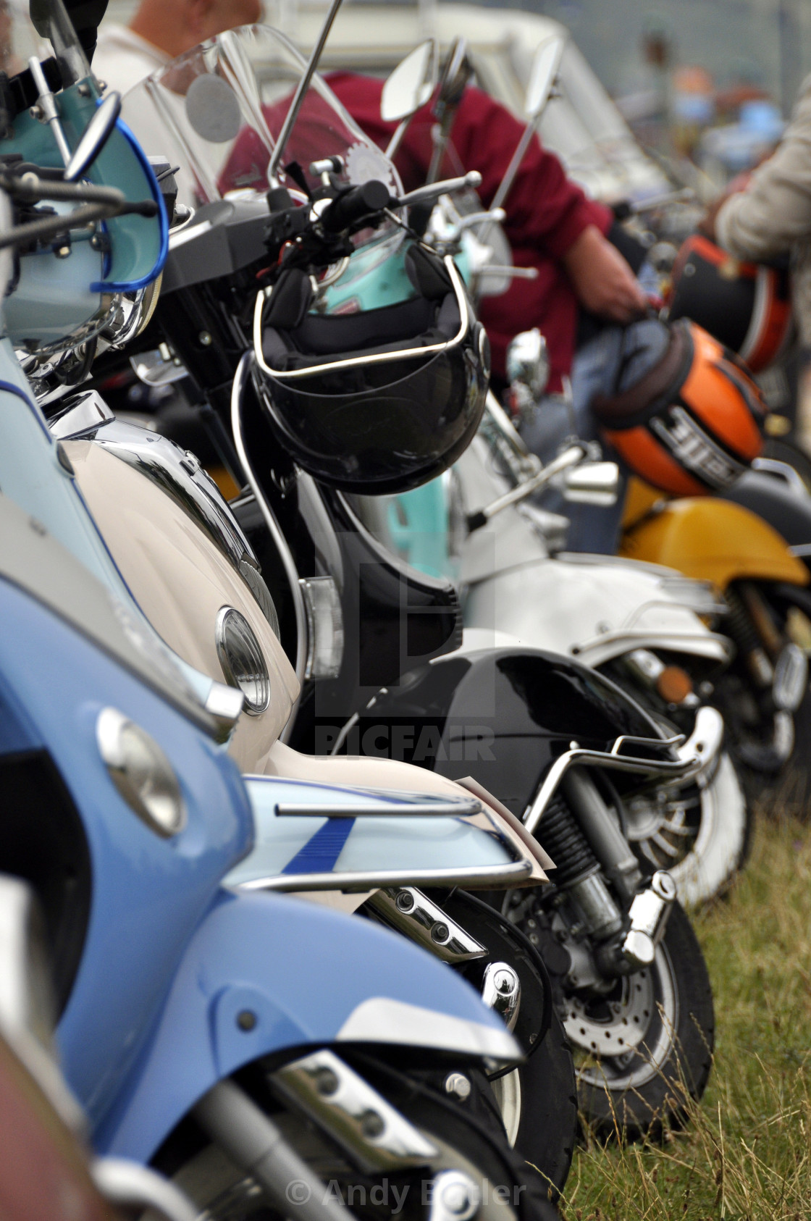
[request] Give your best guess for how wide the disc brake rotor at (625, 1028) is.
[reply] Approximately 0.18 metres.
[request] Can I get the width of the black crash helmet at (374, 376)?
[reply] Best guess: 0.27 metres.
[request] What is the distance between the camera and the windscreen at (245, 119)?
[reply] 2.39 metres or so.
